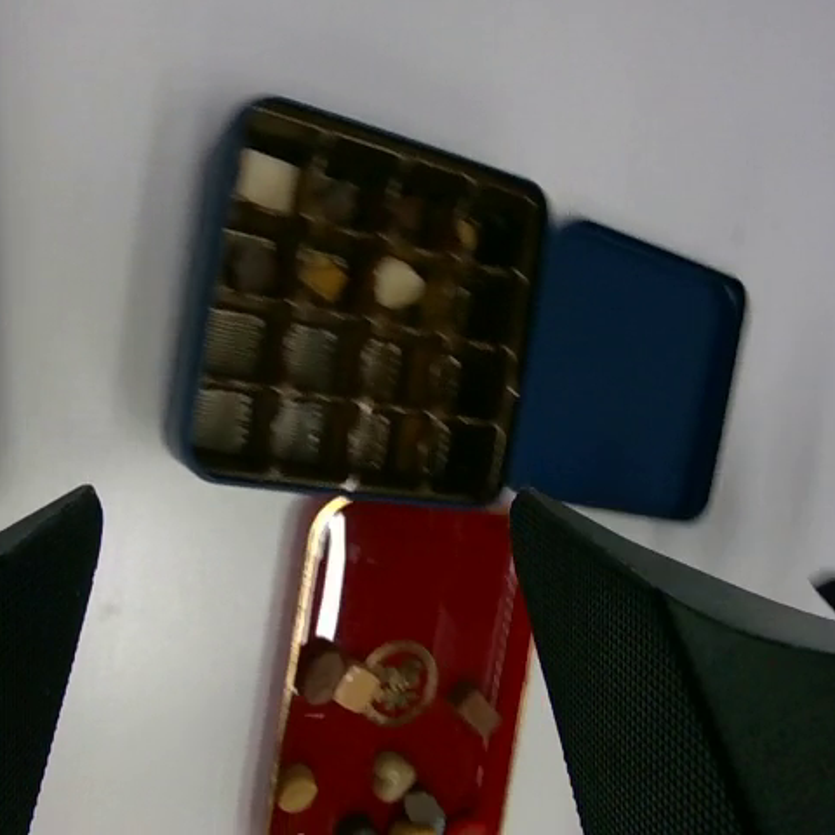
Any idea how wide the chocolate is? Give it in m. 0.026 m
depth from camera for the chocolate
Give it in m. 0.416 m
